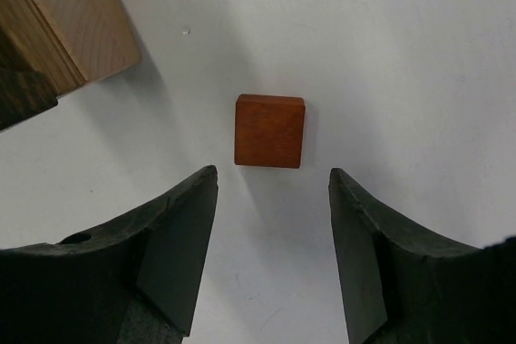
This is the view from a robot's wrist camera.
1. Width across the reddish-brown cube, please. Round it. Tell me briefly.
A grasp on the reddish-brown cube requires a jaw opening of about 0.03 meters.
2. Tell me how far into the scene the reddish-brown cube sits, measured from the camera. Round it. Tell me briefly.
Looking through the camera, the reddish-brown cube is about 0.15 meters away.
